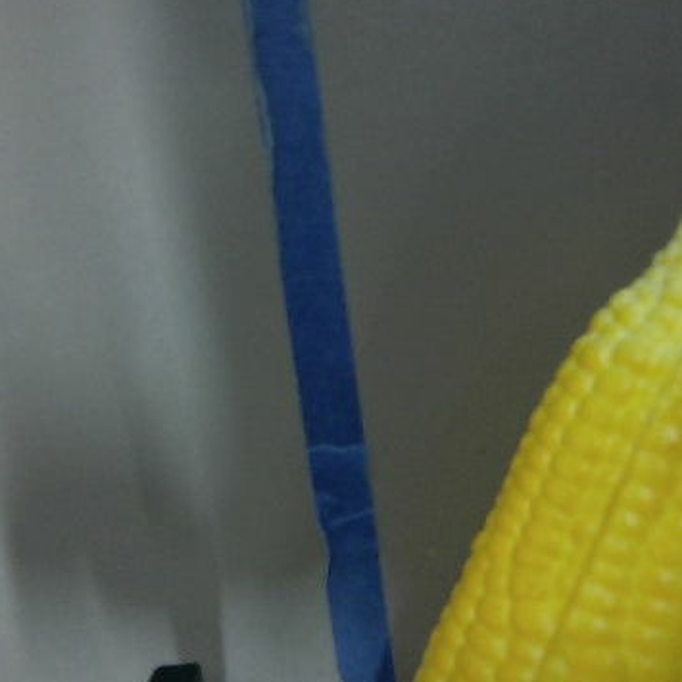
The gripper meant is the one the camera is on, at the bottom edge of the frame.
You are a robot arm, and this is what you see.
Prompt: Tell me the sideways offset of the corn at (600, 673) relative to the end effector. [inches]
Response: Looks like 0.6 inches right.

